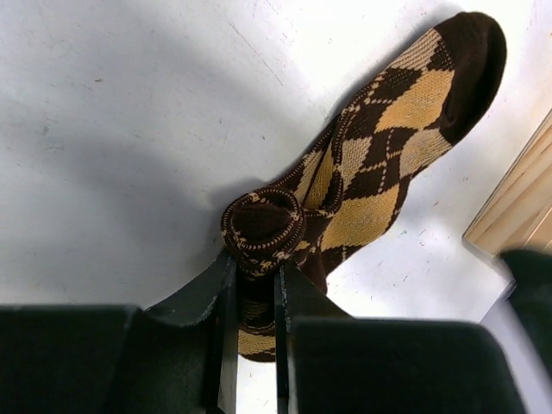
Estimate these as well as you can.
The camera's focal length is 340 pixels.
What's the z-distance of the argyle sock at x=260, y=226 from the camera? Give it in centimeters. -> about 12.8 cm
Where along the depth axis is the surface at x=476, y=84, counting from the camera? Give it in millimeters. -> about 180 mm
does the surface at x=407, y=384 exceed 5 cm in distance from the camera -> no
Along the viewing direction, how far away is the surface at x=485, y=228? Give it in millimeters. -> about 340 mm
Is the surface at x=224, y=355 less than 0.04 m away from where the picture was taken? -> no
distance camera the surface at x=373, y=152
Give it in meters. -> about 0.166 m
